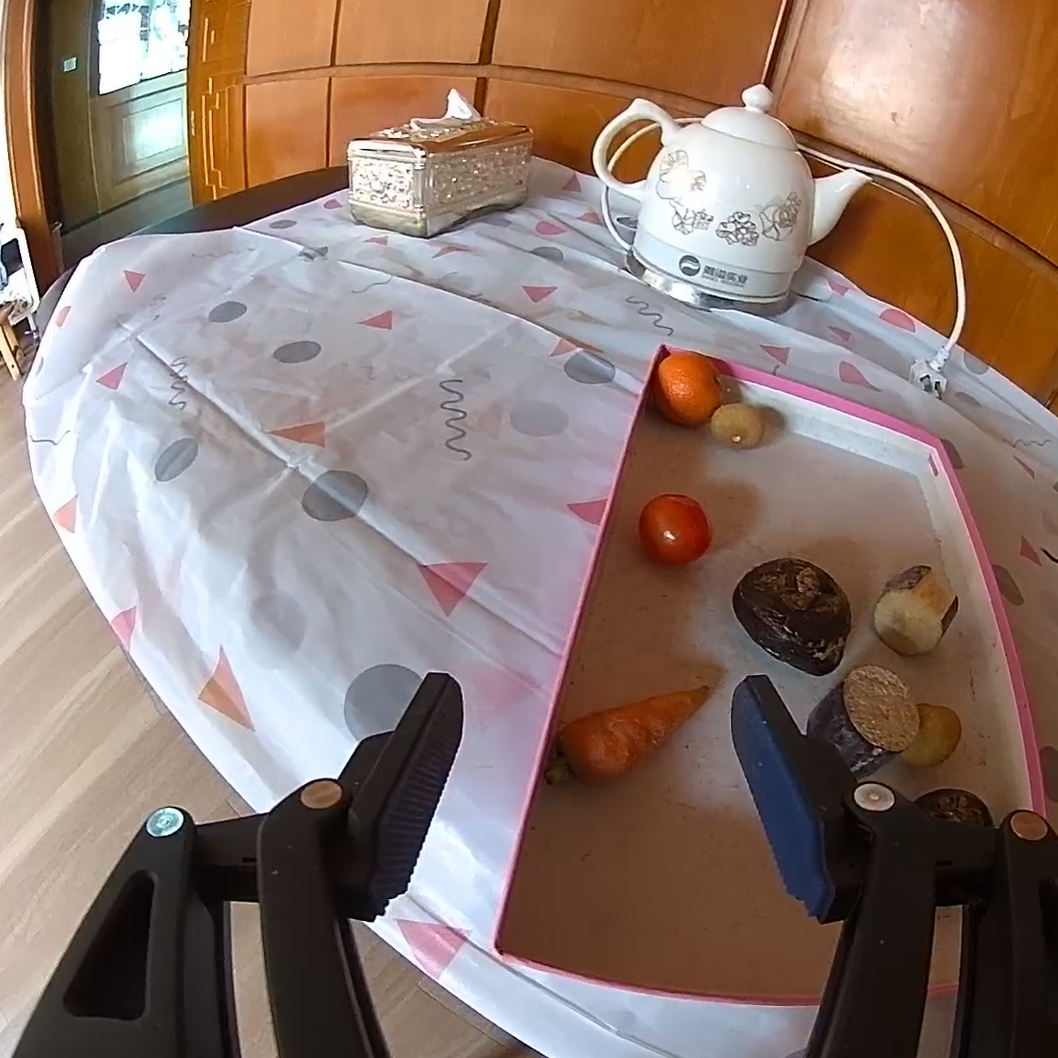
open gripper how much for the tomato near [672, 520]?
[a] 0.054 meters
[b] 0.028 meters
b
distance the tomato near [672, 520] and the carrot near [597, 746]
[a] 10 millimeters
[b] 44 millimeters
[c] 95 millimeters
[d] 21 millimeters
c
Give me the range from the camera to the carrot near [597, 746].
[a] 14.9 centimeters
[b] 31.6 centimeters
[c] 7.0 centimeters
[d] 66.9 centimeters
a
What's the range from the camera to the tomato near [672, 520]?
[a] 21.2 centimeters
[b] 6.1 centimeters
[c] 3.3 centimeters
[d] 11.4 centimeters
a
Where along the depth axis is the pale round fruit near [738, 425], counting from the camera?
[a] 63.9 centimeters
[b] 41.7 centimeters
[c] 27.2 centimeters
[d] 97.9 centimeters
c
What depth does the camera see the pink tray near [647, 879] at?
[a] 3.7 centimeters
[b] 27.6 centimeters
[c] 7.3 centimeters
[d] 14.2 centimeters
d
